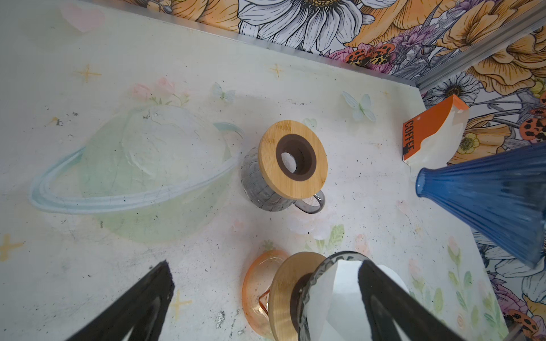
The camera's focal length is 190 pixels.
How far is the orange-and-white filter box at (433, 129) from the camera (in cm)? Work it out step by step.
True size: about 13.0 cm
Opposite edges: (423, 112), (451, 158)
Apparent size = sqrt((451 - 423)^2 + (158 - 112)^2) = 54 px
Distance from the camera = focal length * true size / apparent size = 190 * 13.0 / 54 = 45.7 cm
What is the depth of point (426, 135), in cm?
48.2
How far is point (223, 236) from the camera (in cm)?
28.8
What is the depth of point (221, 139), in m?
0.33
